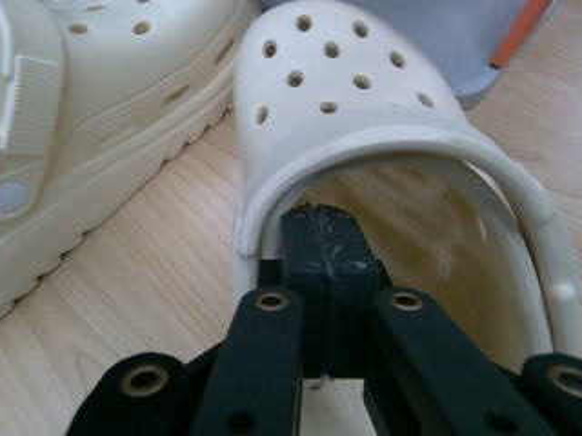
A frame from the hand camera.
Of pixel (60,340) and pixel (344,146), the one farther from the camera is pixel (60,340).
The real-world distance between pixel (224,28) and pixel (321,277) is approximately 16.9 centimetres.
The depth of pixel (197,160) is 22.4 centimetres.
Pixel (99,313) sits 19.3 centimetres from the camera.
The distance of pixel (124,35) from pixel (60,340) is about 14.7 centimetres.
Weighing pixel (224,28) against pixel (321,277) for camera distance, the nearer is pixel (321,277).
